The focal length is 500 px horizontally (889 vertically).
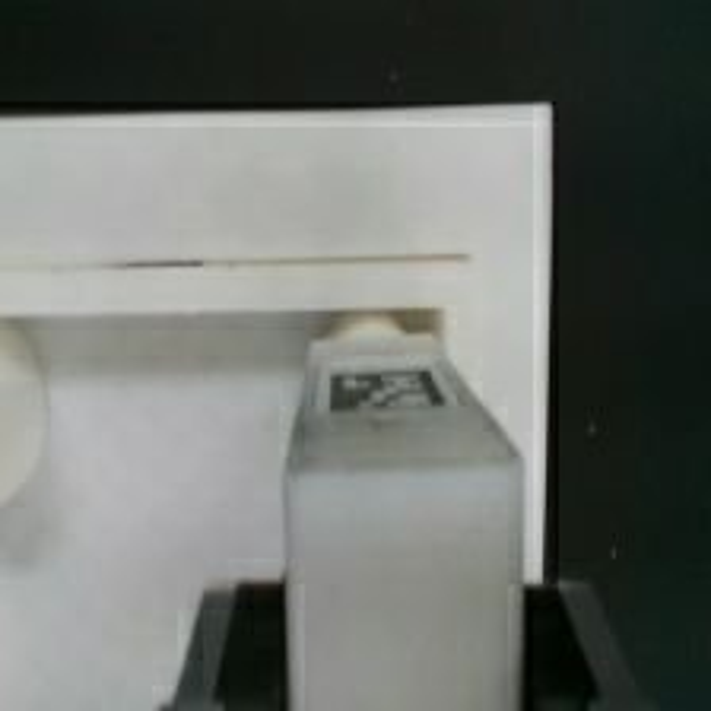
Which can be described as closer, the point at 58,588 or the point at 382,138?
the point at 382,138

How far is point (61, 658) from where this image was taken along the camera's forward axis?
163mm

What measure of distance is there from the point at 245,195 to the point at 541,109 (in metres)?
0.075

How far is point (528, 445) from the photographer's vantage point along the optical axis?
0.436 feet

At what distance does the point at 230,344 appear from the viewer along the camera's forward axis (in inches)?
6.07

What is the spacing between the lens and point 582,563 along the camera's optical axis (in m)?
0.169

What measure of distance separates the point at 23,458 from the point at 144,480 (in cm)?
3.3

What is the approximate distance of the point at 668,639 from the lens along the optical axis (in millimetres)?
173

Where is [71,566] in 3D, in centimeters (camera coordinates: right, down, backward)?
(-9.2, 3.9, -16.0)

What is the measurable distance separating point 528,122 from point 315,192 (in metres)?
0.054

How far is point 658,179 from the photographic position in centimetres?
15.7

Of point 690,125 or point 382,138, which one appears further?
point 690,125

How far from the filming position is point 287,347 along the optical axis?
0.155 metres

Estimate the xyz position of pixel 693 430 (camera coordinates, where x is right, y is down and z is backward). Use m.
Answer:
(0.110, 0.015, -0.166)

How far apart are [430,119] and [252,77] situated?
0.187ft

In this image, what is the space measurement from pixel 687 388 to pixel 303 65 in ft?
0.447

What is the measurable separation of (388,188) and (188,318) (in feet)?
0.222

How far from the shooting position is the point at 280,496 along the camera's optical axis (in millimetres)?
160

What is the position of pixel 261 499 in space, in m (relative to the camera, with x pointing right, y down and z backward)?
(-0.032, 0.027, -0.160)

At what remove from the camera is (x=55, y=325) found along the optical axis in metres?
0.152
